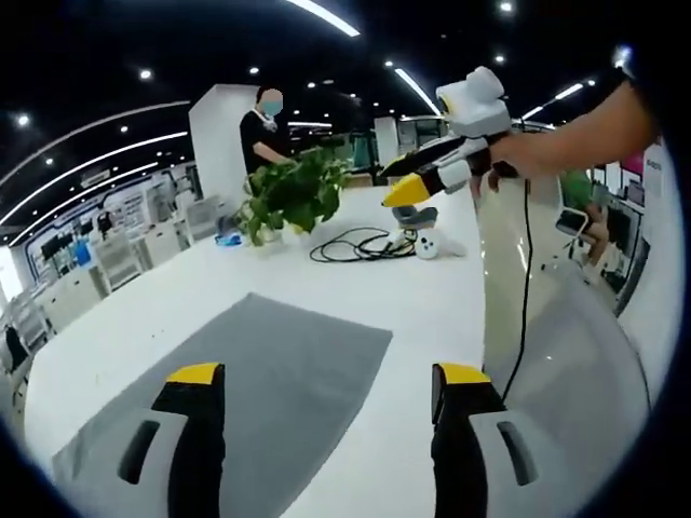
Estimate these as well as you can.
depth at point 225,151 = 285 cm
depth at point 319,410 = 23 cm
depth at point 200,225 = 240 cm
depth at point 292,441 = 20 cm
